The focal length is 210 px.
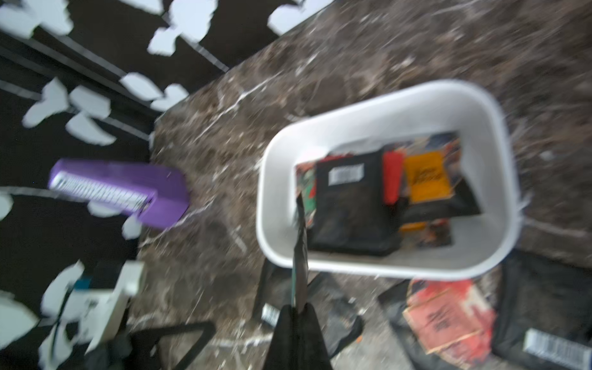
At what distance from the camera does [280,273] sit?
1.035ft

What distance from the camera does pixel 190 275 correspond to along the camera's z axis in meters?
0.415

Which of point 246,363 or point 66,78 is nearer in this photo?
point 246,363

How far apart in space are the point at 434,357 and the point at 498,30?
33.3cm

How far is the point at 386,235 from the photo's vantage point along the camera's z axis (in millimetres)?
208

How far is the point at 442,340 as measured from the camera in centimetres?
20.6

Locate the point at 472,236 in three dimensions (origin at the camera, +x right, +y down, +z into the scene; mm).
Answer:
(169, 46, 205)

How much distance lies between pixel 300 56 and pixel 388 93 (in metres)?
0.183

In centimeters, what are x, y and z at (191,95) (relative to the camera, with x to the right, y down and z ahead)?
(-27.5, -21.9, 56.5)

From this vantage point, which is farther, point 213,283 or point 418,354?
point 213,283

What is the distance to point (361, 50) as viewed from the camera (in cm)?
32.8

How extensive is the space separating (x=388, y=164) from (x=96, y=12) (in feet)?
1.892

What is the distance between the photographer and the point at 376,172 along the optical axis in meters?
0.227

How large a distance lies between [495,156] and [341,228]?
14.2cm

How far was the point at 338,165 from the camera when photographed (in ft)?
0.819

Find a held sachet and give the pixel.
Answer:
[301,244]

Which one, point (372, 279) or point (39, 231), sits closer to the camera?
point (372, 279)

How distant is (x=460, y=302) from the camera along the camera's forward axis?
0.676 feet
